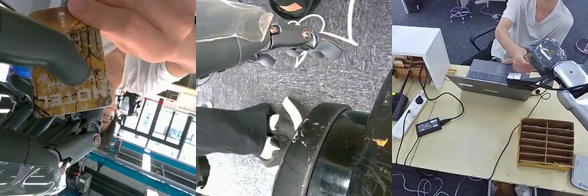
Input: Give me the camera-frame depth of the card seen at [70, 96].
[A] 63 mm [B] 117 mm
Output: B
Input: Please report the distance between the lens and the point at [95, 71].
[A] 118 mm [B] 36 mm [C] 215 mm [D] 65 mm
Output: A
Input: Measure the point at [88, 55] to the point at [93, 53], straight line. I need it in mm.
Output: 4 mm.
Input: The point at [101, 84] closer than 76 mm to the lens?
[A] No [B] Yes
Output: A
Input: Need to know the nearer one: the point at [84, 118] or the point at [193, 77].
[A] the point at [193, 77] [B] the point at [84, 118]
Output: B
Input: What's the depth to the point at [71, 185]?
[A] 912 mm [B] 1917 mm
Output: B
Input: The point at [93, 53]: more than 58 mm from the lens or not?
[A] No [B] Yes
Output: B
